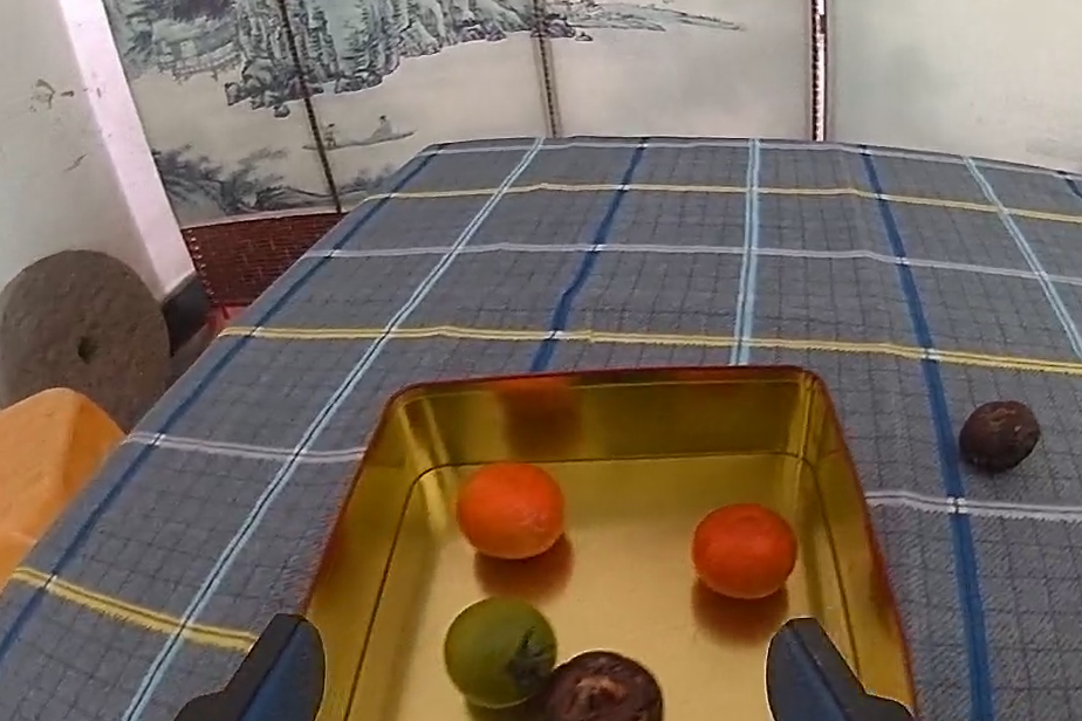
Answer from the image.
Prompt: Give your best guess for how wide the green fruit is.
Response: Something like 3.6 cm.

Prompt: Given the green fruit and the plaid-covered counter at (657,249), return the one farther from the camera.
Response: I'd go with the plaid-covered counter.

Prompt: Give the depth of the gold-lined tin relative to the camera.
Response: Somewhere near 24.3 cm.

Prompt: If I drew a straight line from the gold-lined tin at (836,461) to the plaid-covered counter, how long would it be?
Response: Somewhere around 25.9 cm.

